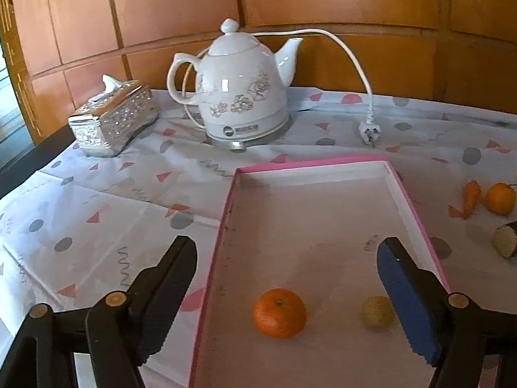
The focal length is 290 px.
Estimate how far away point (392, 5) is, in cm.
43.4
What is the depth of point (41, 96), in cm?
92.7
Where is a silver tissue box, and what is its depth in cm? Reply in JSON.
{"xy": [118, 113], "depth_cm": 49.1}
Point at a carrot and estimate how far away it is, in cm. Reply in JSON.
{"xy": [472, 192], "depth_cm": 29.7}
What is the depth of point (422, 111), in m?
0.48
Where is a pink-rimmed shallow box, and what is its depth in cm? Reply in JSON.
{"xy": [302, 227], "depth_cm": 29.8}
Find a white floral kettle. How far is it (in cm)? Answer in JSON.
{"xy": [242, 81], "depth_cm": 41.2}
